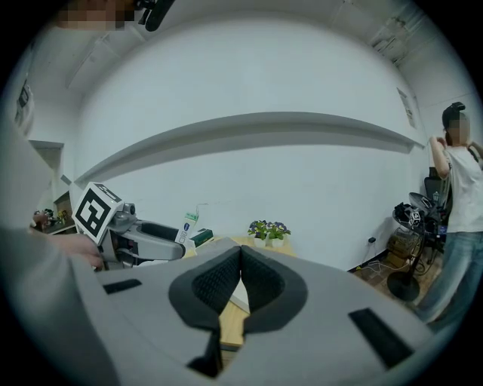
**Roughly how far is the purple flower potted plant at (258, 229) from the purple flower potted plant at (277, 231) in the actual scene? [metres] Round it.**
0.10 m

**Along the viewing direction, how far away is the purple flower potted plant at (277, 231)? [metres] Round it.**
0.55 m

